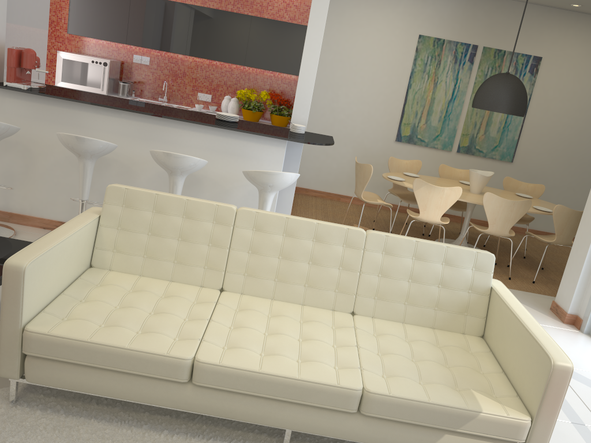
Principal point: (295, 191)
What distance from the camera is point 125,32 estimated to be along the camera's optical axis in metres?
6.86

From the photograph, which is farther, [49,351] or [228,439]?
[228,439]

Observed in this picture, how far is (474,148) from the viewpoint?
738 cm

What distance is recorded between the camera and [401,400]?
7.56 feet

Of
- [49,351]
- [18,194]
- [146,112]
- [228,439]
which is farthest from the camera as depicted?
[18,194]

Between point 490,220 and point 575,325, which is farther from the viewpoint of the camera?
point 490,220

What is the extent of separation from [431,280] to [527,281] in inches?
123

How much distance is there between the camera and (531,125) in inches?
287

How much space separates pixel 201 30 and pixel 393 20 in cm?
263

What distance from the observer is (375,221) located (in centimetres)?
640

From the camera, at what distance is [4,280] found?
2258mm

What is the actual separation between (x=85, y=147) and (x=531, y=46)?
6.04 m

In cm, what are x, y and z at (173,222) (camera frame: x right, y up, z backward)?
(-72, -19, -301)

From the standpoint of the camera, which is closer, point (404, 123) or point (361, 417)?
point (361, 417)

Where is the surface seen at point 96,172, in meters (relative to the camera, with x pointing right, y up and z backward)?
(-1.74, 0.16, -4.46)

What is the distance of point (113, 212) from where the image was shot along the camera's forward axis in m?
3.01

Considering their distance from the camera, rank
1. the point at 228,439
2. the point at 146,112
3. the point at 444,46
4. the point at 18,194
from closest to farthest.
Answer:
the point at 228,439 → the point at 146,112 → the point at 18,194 → the point at 444,46

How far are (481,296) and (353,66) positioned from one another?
4812 millimetres

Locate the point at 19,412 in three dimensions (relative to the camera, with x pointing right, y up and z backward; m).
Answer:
(-1.29, -1.03, -2.39)

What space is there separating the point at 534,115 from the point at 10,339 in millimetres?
7032

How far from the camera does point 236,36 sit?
6818 mm

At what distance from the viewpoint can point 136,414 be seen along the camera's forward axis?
252cm

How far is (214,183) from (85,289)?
6.10 feet
